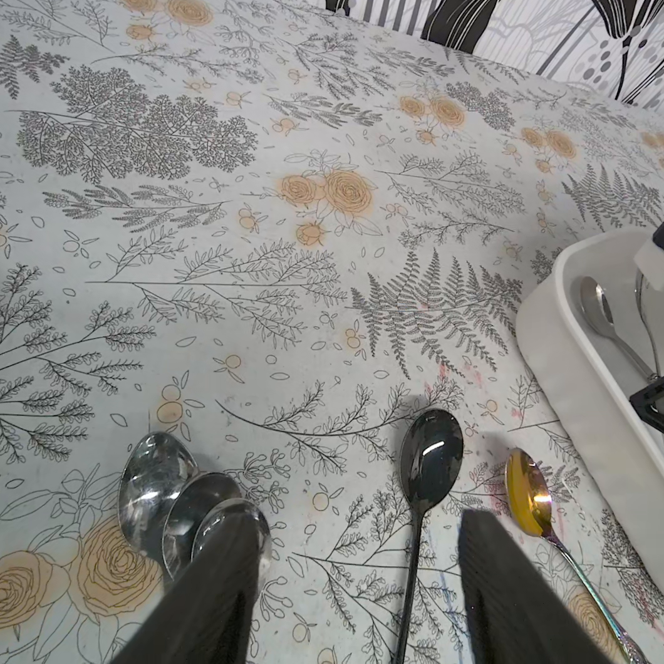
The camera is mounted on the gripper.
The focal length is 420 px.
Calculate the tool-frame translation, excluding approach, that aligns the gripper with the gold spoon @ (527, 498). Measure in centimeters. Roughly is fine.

right: 10; down: 13

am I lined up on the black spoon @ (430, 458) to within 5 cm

no

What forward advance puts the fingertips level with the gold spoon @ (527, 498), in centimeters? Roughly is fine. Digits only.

11

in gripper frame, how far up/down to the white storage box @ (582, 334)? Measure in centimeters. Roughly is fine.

down: 5

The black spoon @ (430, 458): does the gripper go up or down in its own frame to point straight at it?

down

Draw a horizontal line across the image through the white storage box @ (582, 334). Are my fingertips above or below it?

below

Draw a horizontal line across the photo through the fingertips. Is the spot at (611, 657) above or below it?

below

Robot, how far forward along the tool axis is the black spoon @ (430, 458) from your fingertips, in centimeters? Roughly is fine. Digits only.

11

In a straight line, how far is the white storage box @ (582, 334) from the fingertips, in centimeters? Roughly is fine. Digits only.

22

